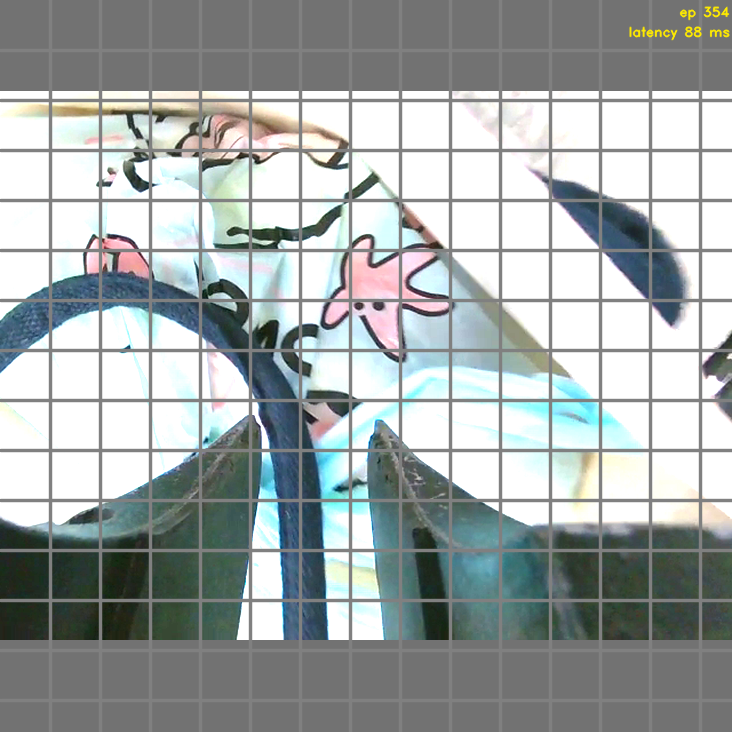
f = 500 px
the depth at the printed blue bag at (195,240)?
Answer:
Roughly 182 mm from the viewpoint.
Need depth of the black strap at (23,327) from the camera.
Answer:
About 166 mm.
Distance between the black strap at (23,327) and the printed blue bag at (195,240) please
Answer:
68 mm
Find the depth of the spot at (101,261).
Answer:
That's 181 mm.
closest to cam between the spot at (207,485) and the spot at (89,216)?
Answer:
The spot at (207,485).
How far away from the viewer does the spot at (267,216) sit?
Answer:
207 mm.
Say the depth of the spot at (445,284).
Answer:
About 206 mm.
